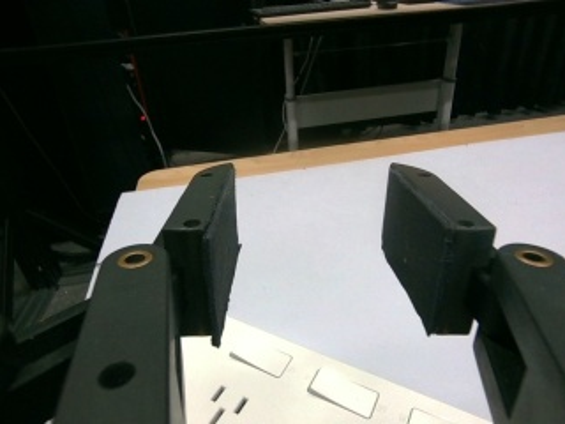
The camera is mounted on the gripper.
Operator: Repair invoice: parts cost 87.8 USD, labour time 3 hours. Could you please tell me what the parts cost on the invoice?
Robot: 87.8 USD
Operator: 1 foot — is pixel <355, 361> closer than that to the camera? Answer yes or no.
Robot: yes
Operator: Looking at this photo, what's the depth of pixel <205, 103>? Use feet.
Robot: around 6.9 feet
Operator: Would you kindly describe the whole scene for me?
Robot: Two black gripper fingers are held open above a table with a light wooden edge and a white covering. A white power strip with switches and a socket lies at the bottom of the view. Behind the table, the area is dark, with another table standing in the background.
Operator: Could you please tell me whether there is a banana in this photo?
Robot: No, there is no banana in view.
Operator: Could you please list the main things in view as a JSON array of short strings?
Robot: ["black gripper fingers", "white power strip", "white sheet-like surface", "wooden table edge", "background table with metal legs", "cables"]
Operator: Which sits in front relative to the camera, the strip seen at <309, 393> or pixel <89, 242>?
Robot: the strip seen at <309, 393>
